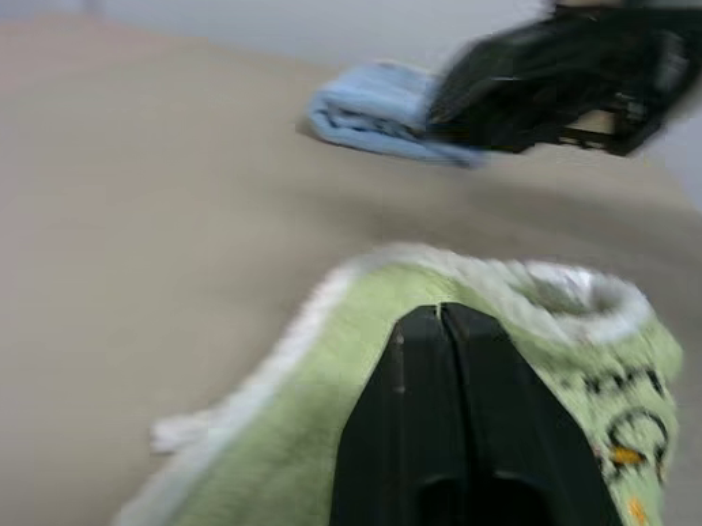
quick q: the surface at (653, 432) farther from cam than the surface at (452, 344)?
yes
depth from camera for the surface at (411, 337)
7.7cm
Find the distance between the surface at (476, 401) and the camera.
6.5cm
Quick check: how far is the surface at (411, 337) from the surface at (455, 335)?
0.7cm
